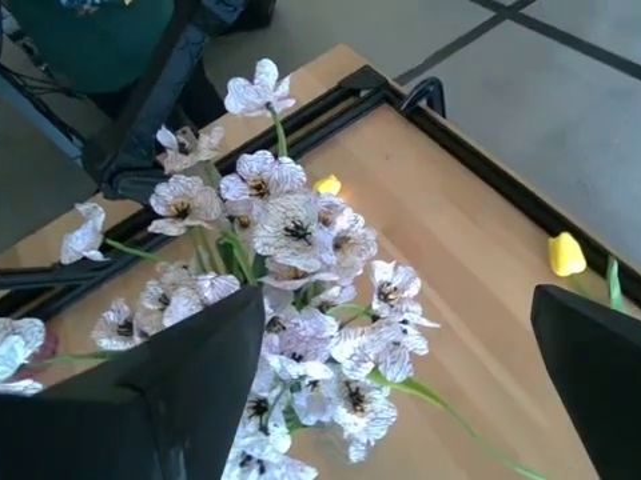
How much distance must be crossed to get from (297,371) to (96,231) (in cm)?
12.0

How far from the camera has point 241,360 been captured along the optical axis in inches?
3.74

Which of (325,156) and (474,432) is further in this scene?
(325,156)

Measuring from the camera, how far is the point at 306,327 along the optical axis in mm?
168

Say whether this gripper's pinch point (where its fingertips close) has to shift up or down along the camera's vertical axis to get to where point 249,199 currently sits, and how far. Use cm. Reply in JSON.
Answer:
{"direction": "up", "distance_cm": 3.5}

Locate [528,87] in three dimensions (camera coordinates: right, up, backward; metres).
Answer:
(0.859, 0.633, -1.729)

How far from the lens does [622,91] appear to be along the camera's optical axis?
157.3 cm

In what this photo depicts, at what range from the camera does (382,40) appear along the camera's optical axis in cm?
218.2

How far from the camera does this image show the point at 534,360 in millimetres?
421

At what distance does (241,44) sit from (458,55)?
1.265m

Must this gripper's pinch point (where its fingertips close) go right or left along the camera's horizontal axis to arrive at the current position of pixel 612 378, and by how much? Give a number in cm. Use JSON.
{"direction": "right", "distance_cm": 3.5}

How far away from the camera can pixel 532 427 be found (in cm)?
39.2

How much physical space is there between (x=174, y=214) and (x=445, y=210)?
16.23 inches

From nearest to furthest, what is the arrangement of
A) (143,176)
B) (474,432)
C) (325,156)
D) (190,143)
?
(190,143) < (474,432) < (143,176) < (325,156)

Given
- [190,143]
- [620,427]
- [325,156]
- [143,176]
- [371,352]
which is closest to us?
[620,427]

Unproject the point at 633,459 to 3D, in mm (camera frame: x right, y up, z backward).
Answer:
(55, -38, -72)

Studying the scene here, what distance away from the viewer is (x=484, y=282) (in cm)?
48.0

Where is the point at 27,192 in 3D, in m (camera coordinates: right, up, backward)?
(-1.473, 0.240, -2.288)

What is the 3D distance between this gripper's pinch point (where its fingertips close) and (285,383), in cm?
7.9

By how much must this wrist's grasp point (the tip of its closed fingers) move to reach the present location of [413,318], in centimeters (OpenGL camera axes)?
(1.2, -0.7, -3.2)

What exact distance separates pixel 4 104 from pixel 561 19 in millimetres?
3266

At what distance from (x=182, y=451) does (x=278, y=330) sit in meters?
0.093

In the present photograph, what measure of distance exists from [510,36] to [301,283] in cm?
216.0

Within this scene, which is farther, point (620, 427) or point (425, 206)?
point (425, 206)

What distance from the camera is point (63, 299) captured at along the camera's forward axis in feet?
2.103

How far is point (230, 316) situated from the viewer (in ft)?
0.288

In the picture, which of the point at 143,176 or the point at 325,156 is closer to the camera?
the point at 143,176
